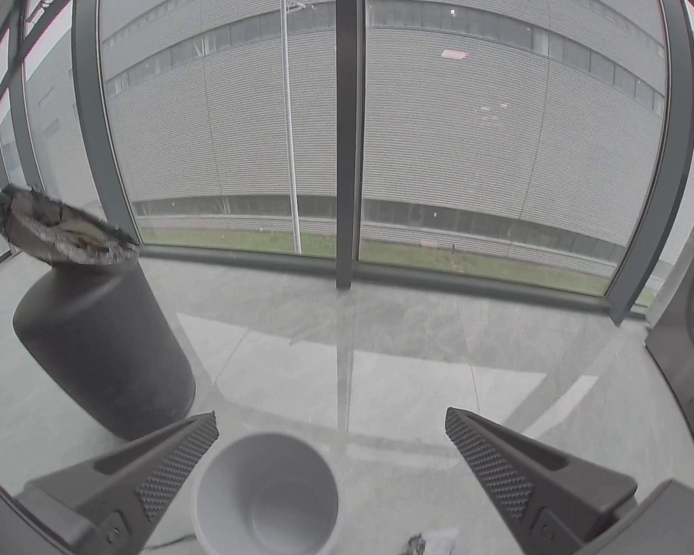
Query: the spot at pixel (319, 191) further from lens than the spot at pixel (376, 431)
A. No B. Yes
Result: B
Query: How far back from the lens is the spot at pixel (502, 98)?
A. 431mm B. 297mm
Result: B
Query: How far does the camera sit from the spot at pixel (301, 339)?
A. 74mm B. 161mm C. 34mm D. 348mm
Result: D
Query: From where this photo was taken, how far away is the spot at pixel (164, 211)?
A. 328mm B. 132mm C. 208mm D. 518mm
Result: D
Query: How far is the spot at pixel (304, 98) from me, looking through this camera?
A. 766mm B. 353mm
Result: B
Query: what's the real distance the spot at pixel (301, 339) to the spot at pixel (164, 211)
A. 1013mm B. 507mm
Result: B
